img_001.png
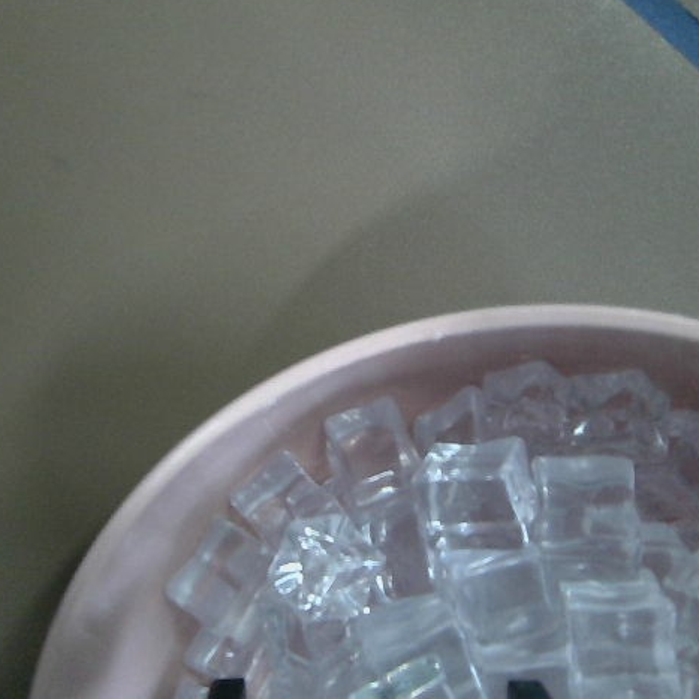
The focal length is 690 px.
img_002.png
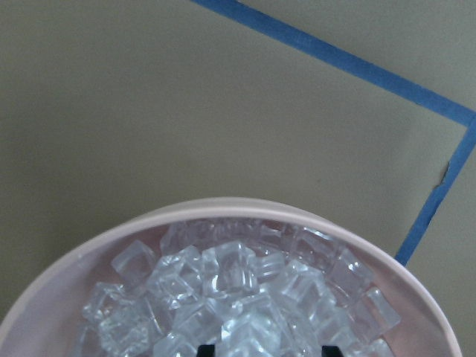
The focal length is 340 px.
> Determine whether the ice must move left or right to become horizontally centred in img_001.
left
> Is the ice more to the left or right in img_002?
left
